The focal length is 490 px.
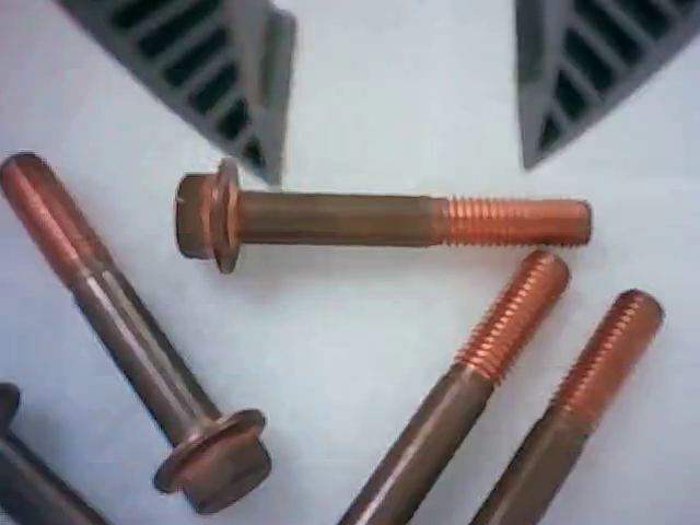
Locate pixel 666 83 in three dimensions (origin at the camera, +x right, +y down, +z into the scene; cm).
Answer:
(11.8, -6.6, 18.4)

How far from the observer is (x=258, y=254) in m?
0.189

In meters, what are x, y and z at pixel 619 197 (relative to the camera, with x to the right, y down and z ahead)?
(0.103, -0.025, 0.190)

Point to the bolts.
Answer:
(329, 219)

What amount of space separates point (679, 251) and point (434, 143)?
0.336 feet

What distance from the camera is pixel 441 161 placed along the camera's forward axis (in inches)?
7.67

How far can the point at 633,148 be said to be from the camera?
189 millimetres

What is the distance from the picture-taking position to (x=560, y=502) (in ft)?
0.645

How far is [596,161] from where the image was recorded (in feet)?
0.621

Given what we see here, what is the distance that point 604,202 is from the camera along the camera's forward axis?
19.0 centimetres

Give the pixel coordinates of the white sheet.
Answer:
[329,329]

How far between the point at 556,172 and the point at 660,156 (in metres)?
0.040

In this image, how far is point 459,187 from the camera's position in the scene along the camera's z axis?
0.638 ft

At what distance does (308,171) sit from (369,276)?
0.049 metres

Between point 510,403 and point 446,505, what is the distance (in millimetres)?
49

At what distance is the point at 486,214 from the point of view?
170 millimetres
